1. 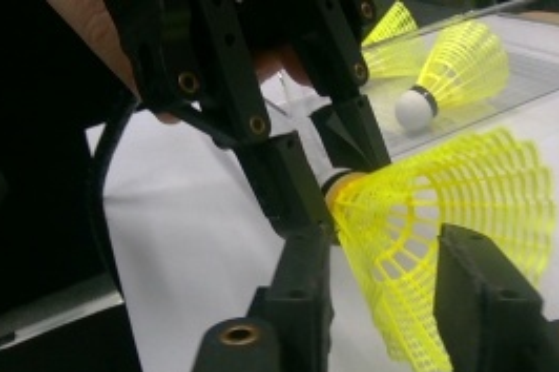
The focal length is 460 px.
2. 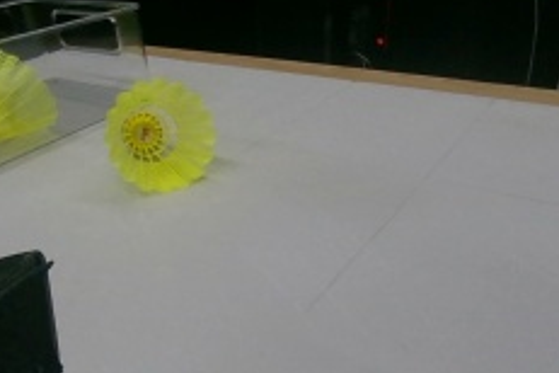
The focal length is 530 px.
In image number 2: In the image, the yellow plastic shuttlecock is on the left.
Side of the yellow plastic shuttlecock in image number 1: right.
